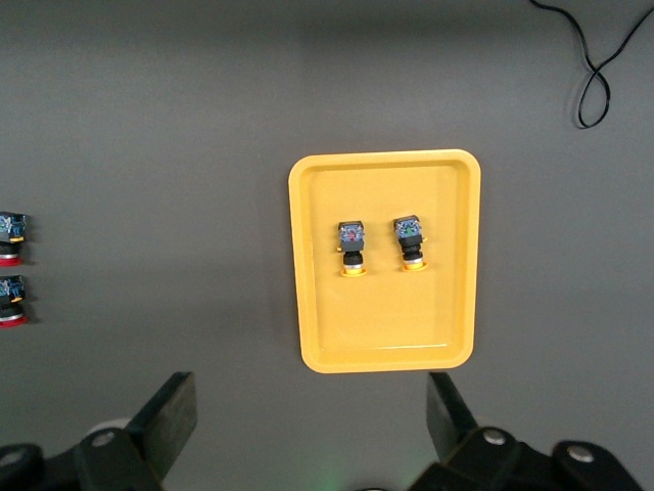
please estimate depth for the point at (610, 112)
In centimeters, please. -> 55
Compared with the point at (554, 425), is the point at (264, 44) closer to the camera? -> Yes.
Give the depth of the point at (605, 398) relative to the camera. In centimeters, please. -> 66
Which lies at the greater depth: the point at (63, 394) or the point at (263, 186)? -> point at (63, 394)
The point at (287, 210) — depth, in centimeters? -> 59
